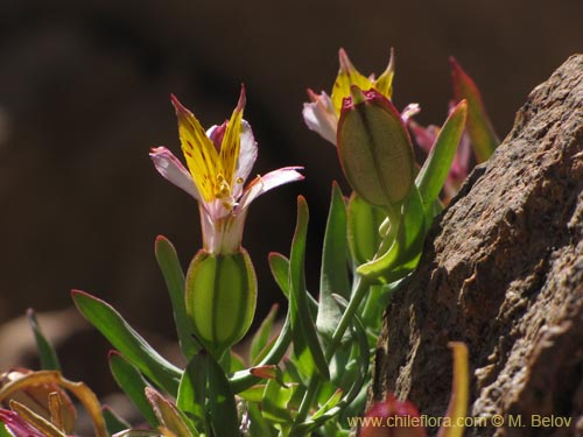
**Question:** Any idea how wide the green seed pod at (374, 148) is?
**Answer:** 12 millimetres.

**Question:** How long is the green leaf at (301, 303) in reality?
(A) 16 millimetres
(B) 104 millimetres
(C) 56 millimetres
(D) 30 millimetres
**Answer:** (D) 30 millimetres

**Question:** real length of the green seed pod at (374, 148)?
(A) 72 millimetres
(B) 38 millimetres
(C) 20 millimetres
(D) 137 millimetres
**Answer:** (C) 20 millimetres

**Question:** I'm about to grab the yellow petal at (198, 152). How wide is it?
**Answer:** 5 millimetres.

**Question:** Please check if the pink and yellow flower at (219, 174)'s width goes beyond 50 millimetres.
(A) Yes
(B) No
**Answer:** (B) No

